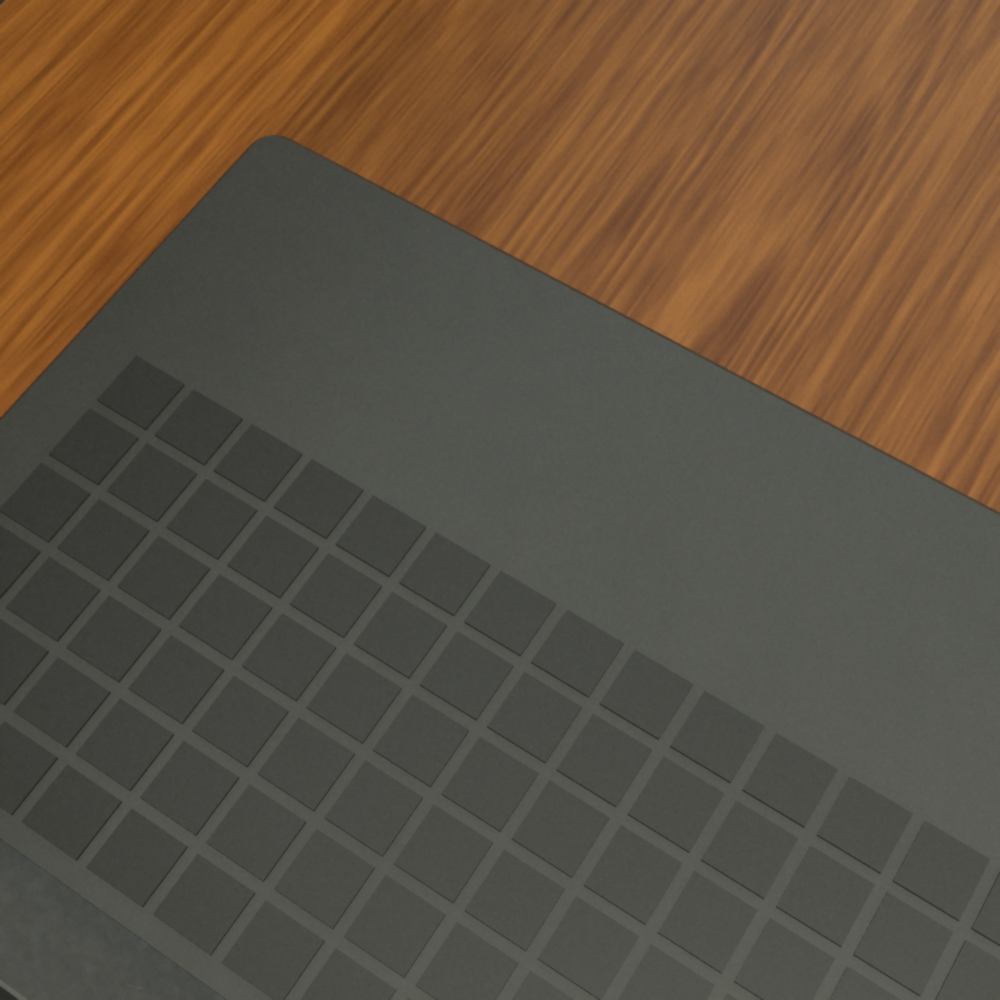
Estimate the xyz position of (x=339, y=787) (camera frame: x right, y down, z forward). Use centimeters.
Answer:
(-3.7, 6.6, 35.4)

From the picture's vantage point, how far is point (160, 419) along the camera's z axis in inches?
15.71

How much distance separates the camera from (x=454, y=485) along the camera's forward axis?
0.390m

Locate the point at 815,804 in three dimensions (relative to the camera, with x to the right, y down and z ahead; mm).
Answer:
(71, 69, 351)

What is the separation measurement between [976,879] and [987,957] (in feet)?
0.055

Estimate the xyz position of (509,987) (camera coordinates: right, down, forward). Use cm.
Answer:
(0.2, 10.5, 33.4)

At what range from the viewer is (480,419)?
398mm

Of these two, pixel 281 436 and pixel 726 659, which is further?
pixel 281 436

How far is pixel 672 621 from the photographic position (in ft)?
1.222

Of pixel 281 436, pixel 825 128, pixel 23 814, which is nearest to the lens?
pixel 23 814

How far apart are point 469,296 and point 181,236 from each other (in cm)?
8.2

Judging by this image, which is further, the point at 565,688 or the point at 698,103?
the point at 698,103

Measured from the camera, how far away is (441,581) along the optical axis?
0.377m

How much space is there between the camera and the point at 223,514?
0.385 meters

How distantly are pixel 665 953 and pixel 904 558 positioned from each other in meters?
0.114

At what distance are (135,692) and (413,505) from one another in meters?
0.081

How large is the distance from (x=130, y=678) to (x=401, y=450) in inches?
3.44

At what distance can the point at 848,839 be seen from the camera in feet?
1.139

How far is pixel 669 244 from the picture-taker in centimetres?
43.8

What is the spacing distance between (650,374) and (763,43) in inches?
5.20

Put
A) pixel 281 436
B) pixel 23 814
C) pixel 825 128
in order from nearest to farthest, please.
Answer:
pixel 23 814, pixel 281 436, pixel 825 128

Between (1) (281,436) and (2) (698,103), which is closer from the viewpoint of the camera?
(1) (281,436)

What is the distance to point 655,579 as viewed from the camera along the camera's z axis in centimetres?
37.7
